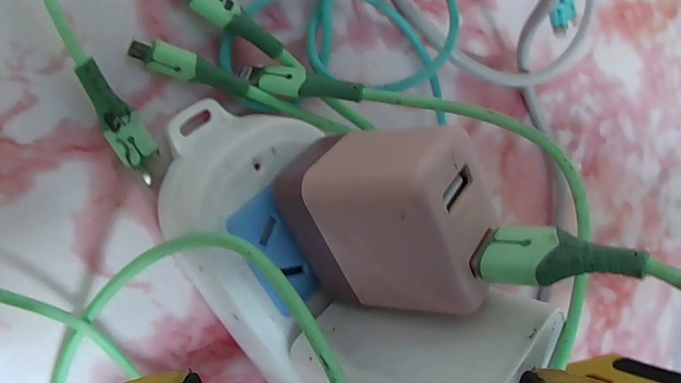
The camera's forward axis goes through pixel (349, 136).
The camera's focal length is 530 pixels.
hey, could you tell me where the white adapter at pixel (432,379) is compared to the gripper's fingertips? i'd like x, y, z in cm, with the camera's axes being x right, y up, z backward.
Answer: (2.2, -0.8, -1.7)
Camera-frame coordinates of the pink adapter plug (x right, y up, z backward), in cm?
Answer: (0.6, -1.5, -10.9)
